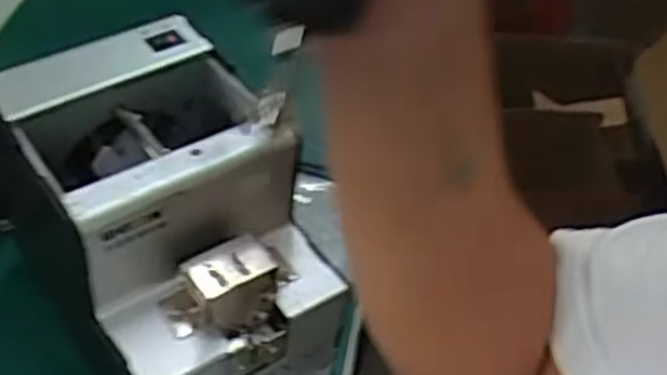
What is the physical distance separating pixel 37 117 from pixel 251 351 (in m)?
0.17

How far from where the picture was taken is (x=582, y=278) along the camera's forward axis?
0.37m

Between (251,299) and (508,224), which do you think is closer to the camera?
(508,224)

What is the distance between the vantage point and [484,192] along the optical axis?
30.7cm

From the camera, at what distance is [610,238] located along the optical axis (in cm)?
37.3

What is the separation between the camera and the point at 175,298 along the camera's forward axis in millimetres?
428

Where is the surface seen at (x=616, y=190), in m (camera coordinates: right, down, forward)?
(0.504, 0.006, 1.528)

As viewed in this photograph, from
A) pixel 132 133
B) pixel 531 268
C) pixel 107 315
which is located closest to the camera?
pixel 531 268

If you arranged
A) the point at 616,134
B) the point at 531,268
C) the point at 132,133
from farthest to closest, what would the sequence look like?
the point at 616,134, the point at 132,133, the point at 531,268

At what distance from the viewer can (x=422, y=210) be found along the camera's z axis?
0.30 metres

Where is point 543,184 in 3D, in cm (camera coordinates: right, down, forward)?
(35.2, -0.5, 143.3)

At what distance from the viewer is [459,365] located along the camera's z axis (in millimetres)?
364

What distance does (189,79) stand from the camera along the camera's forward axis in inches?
18.89

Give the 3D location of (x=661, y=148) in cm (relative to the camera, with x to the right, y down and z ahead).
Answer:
(61.8, -7.3, 162.8)

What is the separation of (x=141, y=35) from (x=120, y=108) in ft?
0.17

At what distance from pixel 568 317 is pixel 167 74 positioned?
255 millimetres

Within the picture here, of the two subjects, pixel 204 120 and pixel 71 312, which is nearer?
pixel 204 120

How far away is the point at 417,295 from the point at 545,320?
6.0cm

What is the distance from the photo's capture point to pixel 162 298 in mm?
428

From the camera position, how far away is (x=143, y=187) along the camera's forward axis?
394mm

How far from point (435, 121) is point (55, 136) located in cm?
26.5

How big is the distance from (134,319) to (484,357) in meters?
0.17

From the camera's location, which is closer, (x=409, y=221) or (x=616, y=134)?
(x=409, y=221)
